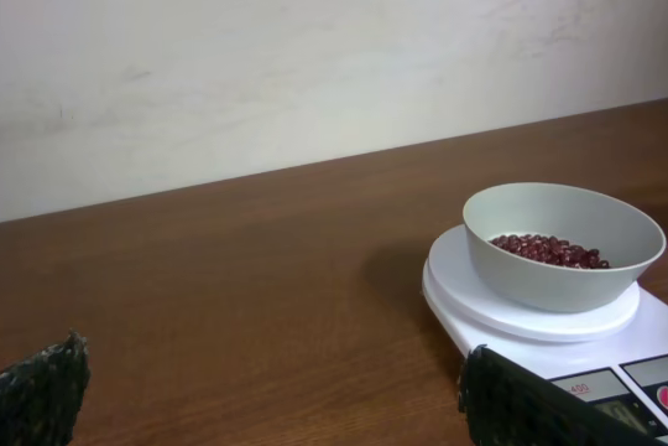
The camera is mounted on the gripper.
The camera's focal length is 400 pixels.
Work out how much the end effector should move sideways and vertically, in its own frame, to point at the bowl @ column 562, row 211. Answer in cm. Shift 23 centimeters right and 6 centimeters down.
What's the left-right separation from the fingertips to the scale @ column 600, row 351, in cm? Should be 21 centimeters right.
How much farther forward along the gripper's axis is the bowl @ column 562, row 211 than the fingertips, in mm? Around 227 millimeters forward.
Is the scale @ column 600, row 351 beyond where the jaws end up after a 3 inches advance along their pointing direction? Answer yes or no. Yes
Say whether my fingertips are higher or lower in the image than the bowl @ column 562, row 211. In the image, the fingertips appear lower than the bowl @ column 562, row 211.
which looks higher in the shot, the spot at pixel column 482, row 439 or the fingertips The fingertips are higher in the shot.
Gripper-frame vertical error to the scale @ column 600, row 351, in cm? It's 12 centimeters down in the gripper's frame.
